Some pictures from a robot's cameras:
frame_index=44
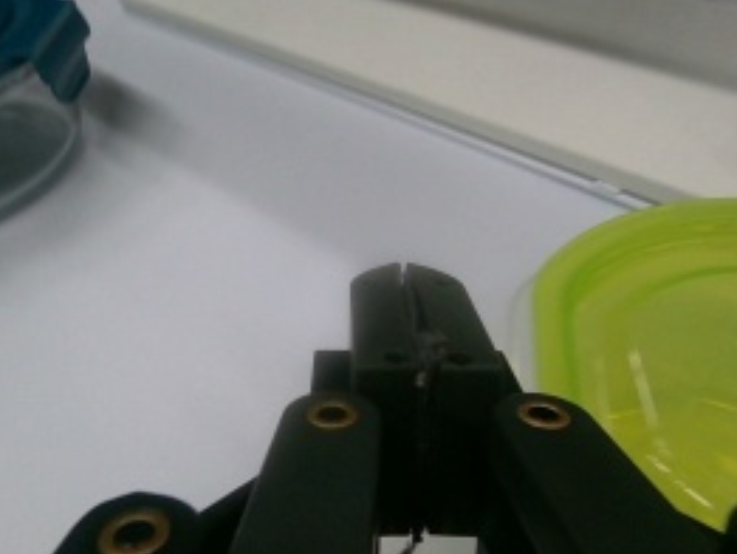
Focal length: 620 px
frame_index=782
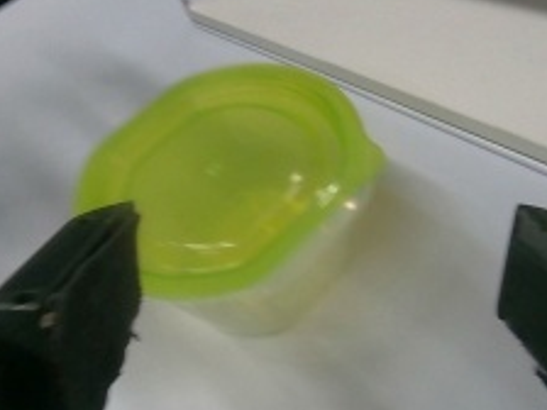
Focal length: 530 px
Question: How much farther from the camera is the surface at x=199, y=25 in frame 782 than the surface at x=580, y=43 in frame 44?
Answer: 0.064 m

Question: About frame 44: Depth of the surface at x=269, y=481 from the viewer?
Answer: about 0.059 m

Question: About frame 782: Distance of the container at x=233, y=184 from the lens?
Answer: about 0.187 m

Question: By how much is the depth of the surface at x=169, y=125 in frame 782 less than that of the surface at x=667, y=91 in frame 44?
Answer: 0.065 m

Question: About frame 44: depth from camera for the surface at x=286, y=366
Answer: about 0.201 m

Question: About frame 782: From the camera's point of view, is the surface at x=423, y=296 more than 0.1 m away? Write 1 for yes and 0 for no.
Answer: 1

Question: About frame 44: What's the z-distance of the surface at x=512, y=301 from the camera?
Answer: about 0.215 m

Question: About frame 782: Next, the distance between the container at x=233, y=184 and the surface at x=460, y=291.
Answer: about 0.092 m

